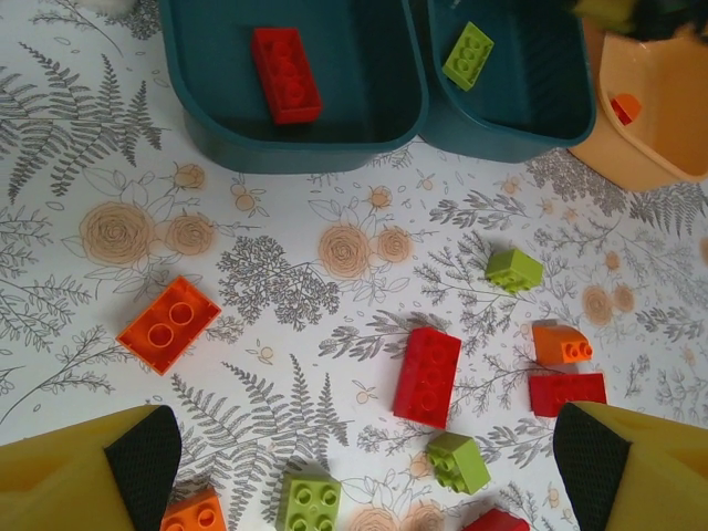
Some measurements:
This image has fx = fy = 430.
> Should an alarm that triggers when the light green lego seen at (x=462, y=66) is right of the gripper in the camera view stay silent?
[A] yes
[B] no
[B] no
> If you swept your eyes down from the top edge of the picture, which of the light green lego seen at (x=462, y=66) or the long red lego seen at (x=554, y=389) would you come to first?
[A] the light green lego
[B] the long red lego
[A] the light green lego
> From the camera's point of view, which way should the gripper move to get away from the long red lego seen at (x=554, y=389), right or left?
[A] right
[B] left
[B] left
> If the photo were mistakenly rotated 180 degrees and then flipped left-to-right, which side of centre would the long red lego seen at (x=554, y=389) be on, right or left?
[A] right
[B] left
[A] right
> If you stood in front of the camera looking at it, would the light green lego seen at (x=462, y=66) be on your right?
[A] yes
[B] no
[B] no
